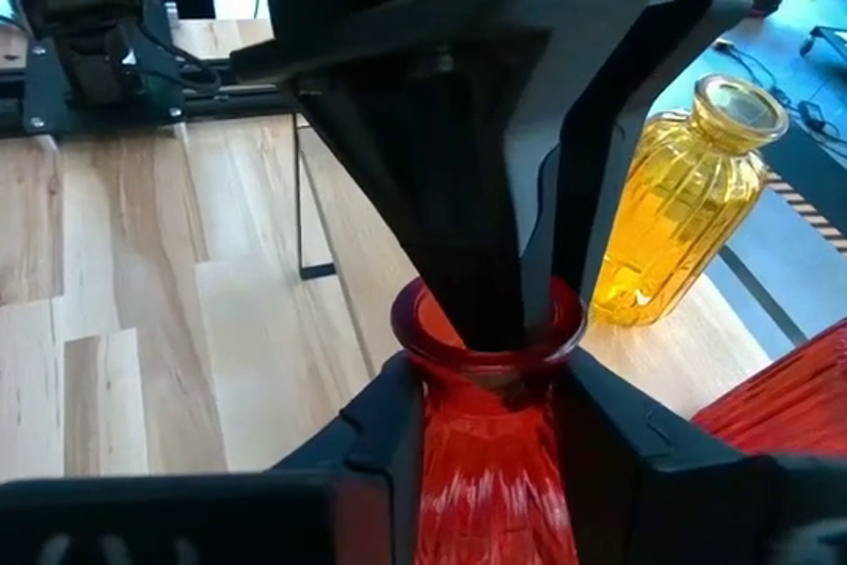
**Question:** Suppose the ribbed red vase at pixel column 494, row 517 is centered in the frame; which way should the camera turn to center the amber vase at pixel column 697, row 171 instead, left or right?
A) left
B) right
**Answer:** B

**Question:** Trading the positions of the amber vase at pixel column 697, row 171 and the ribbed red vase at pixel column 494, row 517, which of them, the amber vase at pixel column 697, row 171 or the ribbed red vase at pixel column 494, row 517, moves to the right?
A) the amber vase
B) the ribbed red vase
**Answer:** B

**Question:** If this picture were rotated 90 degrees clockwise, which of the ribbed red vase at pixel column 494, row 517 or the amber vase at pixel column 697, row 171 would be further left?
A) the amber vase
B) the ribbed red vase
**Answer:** B

